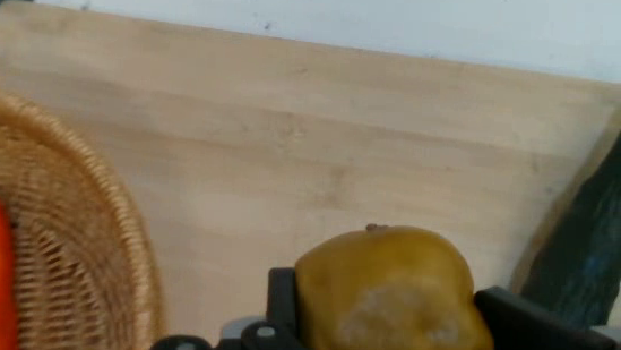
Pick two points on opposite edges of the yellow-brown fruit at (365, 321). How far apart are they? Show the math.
Real span ≈ 4.1 cm
Edge pixels: (302, 328), (477, 311)
Span in the image = √((477 - 302)² + (328 - 311)²) = 176 px
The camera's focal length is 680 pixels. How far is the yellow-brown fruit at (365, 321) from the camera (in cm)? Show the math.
Distance from the camera = focal length × real span / span in the image = 680 × 4.1 / 176 = 15.8 cm
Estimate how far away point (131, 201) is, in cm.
30.6
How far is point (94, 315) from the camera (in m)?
0.338
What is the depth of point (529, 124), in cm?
35.1
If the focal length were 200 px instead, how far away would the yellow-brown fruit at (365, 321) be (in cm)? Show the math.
Distance from the camera = focal length × real span / span in the image = 200 × 4.1 / 176 = 4.7 cm
